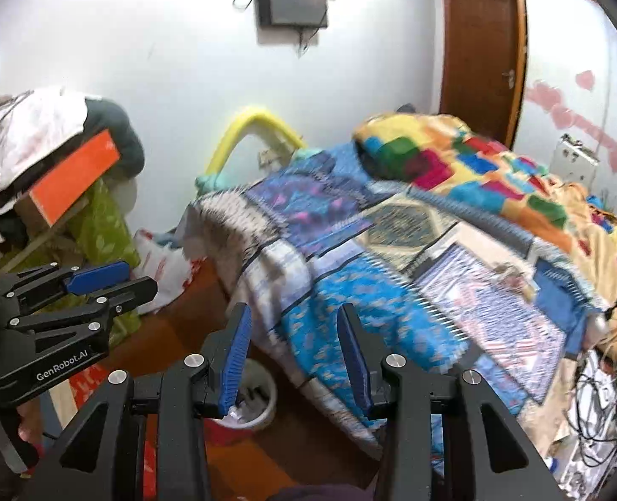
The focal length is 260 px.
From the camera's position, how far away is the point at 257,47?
948 mm

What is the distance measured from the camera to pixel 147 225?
41.05 inches

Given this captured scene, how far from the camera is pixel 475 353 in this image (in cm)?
30.7

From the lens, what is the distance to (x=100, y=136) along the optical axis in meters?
0.429

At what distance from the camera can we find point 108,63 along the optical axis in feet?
1.821

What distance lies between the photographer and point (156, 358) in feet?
2.489

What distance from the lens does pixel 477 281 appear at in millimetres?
404

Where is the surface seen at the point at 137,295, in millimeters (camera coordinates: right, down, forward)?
(-110, 30, 141)

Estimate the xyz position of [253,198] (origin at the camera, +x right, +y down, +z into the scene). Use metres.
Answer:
(-0.118, -0.113, 0.552)

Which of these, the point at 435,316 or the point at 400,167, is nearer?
the point at 435,316

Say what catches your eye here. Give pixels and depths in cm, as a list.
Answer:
- bin (257, 390): 67.4 cm

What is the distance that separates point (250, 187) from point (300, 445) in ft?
2.316

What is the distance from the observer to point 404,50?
1637 mm

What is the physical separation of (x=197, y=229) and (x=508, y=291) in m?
0.709

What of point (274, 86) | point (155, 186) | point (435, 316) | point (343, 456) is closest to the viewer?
point (435, 316)

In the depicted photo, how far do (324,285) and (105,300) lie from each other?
338mm

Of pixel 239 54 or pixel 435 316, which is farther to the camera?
pixel 239 54

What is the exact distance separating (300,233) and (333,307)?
0.164 meters
